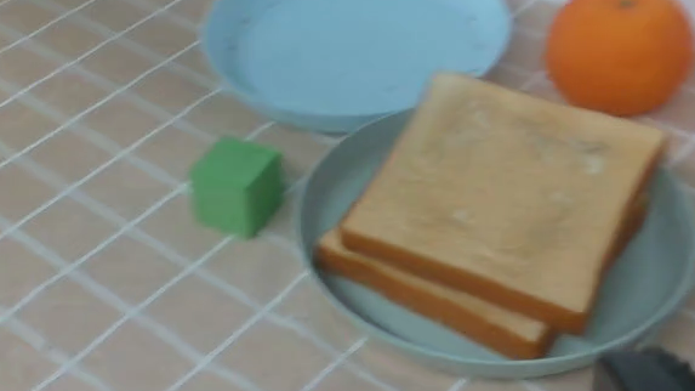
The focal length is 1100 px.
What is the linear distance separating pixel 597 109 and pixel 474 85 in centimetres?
9.4

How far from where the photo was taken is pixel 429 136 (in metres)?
0.536

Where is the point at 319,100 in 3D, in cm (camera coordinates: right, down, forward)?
(-1.6, -5.5, 63.9)

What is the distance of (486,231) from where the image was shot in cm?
49.8

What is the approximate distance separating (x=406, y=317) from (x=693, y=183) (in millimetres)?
174

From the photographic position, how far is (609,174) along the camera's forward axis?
0.514 meters

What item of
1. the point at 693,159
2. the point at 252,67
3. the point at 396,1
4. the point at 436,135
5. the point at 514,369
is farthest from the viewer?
the point at 396,1

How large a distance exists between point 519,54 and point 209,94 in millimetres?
189

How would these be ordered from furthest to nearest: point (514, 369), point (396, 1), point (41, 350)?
point (396, 1), point (41, 350), point (514, 369)

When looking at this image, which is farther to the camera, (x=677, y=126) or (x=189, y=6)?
(x=189, y=6)

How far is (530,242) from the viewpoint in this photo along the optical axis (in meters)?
0.493

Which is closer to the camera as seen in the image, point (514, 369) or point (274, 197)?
point (514, 369)

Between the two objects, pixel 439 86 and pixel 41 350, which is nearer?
pixel 41 350

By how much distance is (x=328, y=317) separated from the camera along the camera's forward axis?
0.513 m

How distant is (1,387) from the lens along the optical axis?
48.5 cm

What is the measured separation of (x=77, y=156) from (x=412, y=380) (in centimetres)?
24.2

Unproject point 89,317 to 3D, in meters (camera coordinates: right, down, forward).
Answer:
(-0.123, 0.058, 0.517)

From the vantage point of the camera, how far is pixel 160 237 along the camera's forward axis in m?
0.558

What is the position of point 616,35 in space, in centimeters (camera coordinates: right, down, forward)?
(14.0, -8.4, 59.1)

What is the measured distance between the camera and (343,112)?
629mm

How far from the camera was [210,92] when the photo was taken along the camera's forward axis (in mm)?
653

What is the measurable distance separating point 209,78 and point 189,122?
1.78 inches

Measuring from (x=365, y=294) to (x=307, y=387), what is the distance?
2.35 inches
